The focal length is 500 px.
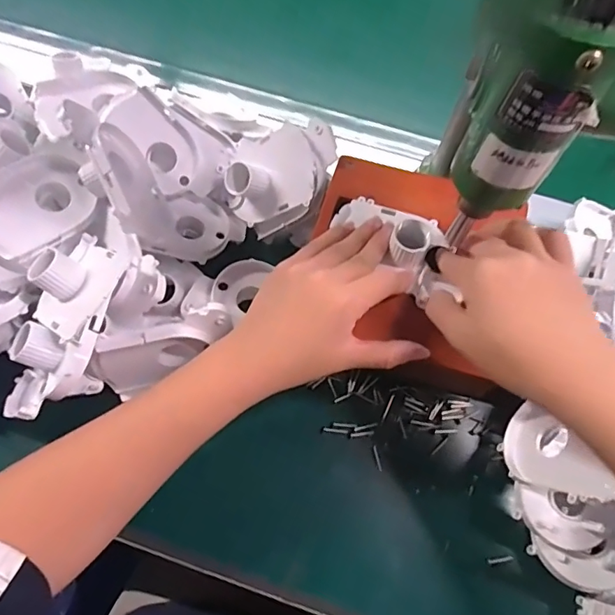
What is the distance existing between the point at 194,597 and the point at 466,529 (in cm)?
31.3

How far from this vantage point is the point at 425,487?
14.36 inches

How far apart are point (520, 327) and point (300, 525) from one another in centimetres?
20.9

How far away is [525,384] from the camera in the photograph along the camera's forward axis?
9.83 inches

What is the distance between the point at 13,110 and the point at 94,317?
231 millimetres

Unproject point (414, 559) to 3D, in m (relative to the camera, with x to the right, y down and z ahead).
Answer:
(0.075, 0.176, 0.346)

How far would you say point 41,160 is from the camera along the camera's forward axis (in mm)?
369

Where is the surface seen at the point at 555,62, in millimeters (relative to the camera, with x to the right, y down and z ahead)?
(91, -90, 182)

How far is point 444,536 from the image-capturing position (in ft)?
1.151

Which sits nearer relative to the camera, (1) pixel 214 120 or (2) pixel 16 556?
(2) pixel 16 556

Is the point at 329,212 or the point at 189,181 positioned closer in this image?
the point at 329,212

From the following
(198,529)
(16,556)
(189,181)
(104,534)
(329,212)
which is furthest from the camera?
(189,181)

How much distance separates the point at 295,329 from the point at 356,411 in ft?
0.389

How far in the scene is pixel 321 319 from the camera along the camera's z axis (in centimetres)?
29.1

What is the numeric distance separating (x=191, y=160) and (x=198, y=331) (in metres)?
0.150

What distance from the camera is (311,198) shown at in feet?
1.257

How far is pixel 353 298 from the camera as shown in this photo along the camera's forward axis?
29.6 centimetres

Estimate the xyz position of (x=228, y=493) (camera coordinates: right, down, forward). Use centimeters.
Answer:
(-5.5, 13.1, 34.9)

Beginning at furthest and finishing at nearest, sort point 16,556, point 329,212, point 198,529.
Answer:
1. point 329,212
2. point 198,529
3. point 16,556

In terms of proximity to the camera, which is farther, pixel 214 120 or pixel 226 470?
pixel 214 120

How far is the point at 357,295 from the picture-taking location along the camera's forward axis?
0.298 metres

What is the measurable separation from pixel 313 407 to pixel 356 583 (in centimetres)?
12.3

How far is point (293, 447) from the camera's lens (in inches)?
14.54
